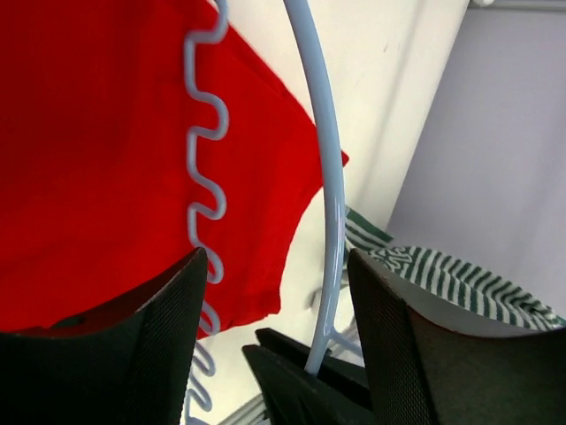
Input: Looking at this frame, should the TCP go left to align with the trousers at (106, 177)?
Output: Yes
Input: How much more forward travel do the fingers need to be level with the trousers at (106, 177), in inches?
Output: Approx. 1.9 inches
